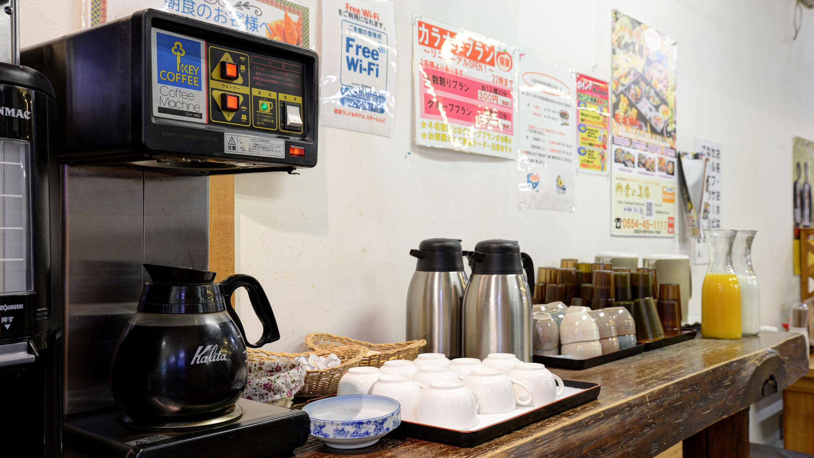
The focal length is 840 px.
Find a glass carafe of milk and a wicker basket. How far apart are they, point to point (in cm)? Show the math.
Glass carafe of milk: pixel (746, 282), depth ≈ 218.8 cm
Wicker basket: pixel (377, 348), depth ≈ 153.9 cm
Difference in the image plane ≈ 94.4 cm
Depth difference = 218.8 − 153.9 = 64.9 cm
Total distance = √(difference in the image plane² + depth difference²) = √(94.4² + 64.9²) = 114.6 cm
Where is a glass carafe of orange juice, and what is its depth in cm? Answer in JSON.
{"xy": [720, 290], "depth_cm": 213.4}
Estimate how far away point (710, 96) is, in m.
2.928
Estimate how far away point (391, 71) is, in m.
1.721
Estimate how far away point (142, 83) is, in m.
1.016
